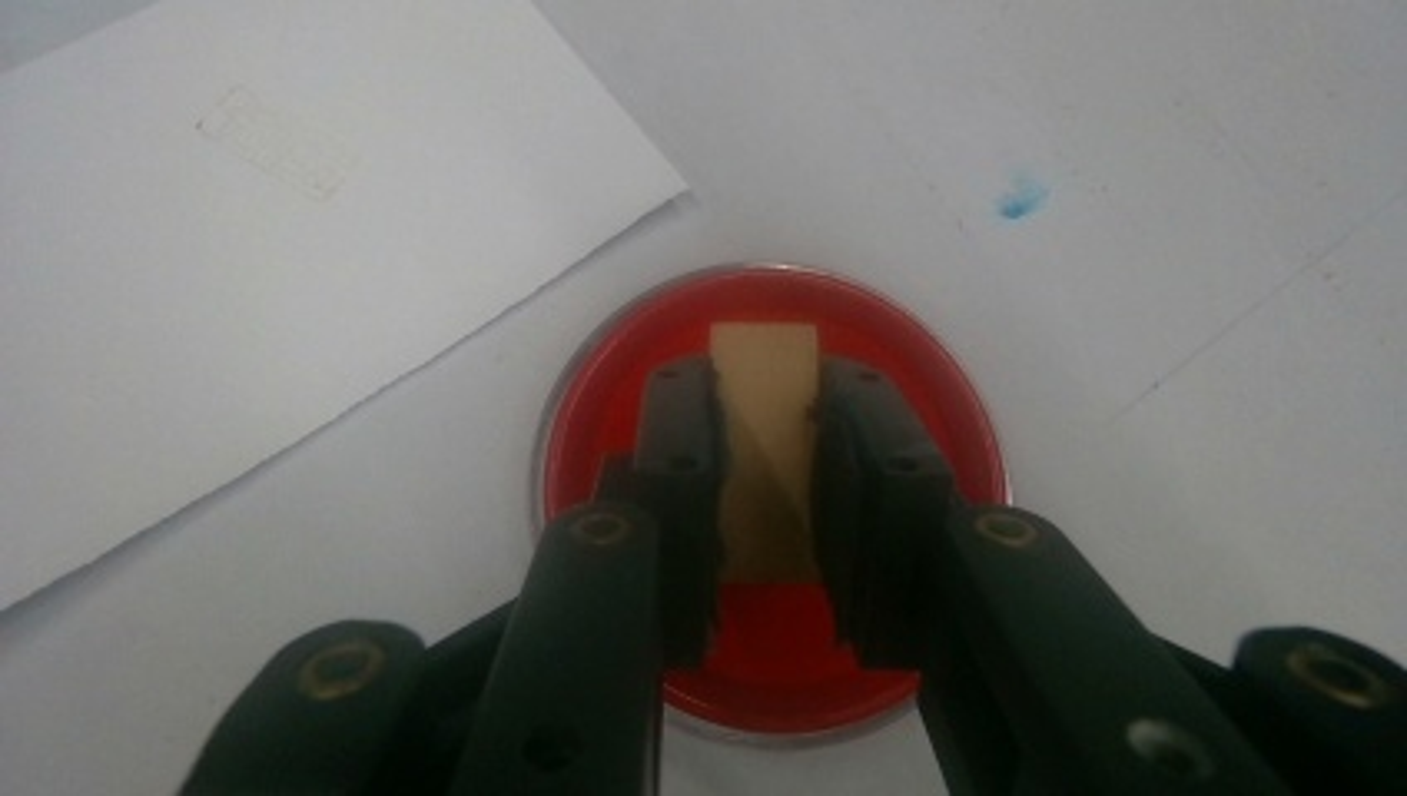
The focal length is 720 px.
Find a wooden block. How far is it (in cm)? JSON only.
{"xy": [764, 353], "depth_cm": 9.7}
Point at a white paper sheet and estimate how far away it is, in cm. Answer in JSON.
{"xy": [310, 174], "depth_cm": 14.1}
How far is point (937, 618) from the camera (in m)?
0.074
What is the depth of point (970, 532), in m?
0.071
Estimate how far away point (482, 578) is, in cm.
12.2
